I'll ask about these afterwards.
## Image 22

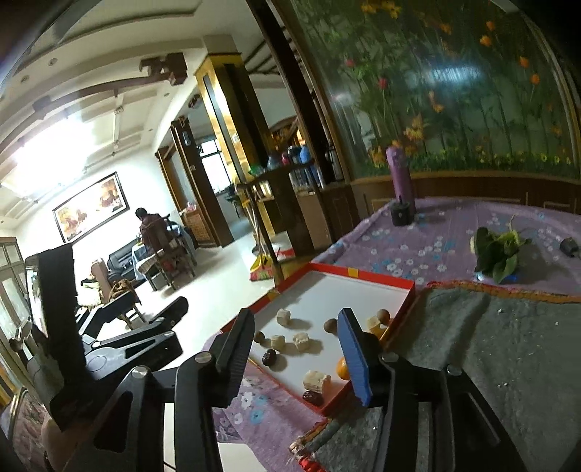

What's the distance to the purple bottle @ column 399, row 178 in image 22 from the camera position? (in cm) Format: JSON {"result_cm": 62.3}
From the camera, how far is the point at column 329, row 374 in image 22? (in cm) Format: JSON {"result_cm": 27.1}
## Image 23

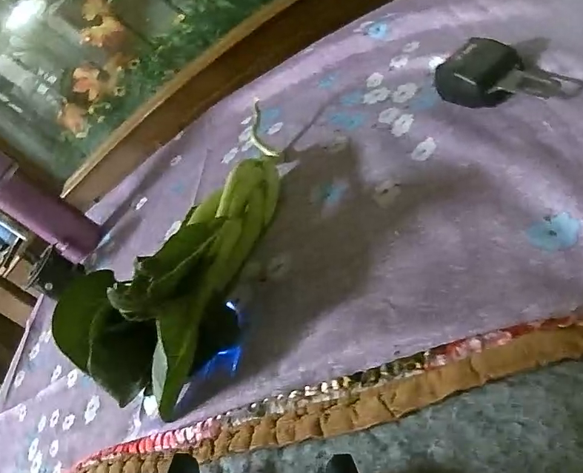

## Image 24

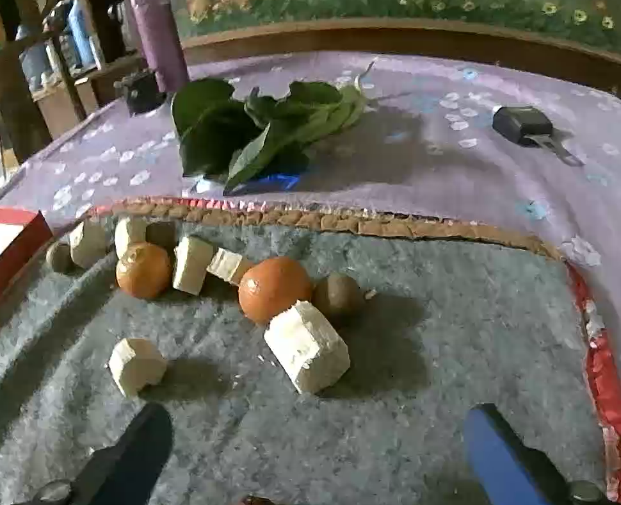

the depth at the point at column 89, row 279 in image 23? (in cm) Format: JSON {"result_cm": 28.0}
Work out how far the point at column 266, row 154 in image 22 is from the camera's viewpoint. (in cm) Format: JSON {"result_cm": 221.0}
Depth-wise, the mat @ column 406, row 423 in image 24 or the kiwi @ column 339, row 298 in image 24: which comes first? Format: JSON {"result": "mat"}
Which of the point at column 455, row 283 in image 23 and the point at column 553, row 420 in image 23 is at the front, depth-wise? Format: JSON {"result": "point at column 553, row 420 in image 23"}
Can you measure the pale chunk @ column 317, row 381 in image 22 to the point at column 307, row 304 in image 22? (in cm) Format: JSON {"result_cm": 19.1}
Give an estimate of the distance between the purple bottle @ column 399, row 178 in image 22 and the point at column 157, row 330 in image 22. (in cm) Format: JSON {"result_cm": 72.5}
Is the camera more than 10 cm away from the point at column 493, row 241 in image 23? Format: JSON {"result": true}
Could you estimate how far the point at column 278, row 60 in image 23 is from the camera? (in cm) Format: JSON {"result_cm": 117.9}
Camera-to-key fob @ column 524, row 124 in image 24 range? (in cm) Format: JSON {"result_cm": 31.2}
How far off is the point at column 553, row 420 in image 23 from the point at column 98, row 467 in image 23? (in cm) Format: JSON {"result_cm": 25.4}
